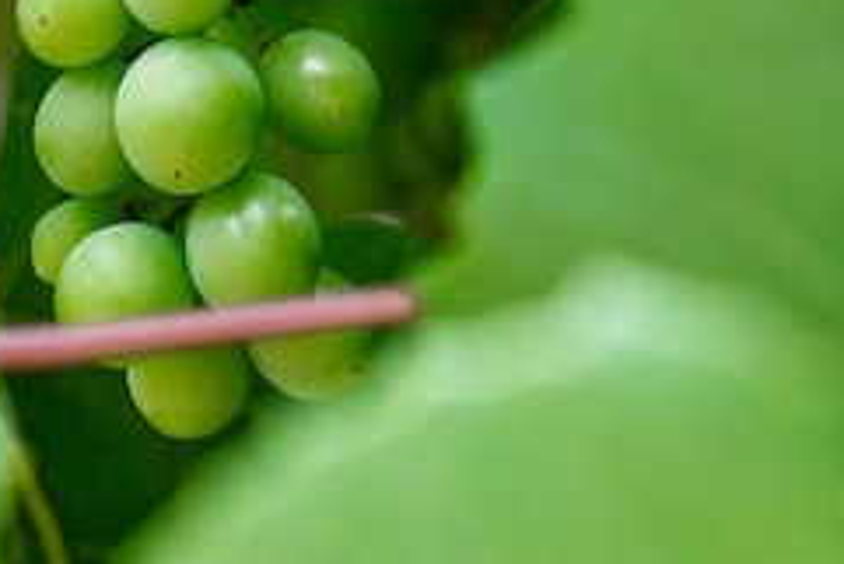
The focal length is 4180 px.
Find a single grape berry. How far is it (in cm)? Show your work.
Position in the image: (187, 113)
Opposite edges: (176, 194), (197, 36)
Span in pixels = √((197 - 176)² + (194 - 36)²) = 159 px
Physical span ≈ 1.6 cm
Distance from the camera = focal length · physical span / span in pixels = 4180 · 1.6 / 159 = 42.1 cm
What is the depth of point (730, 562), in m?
0.324
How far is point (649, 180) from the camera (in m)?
0.350
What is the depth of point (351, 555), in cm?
32.0
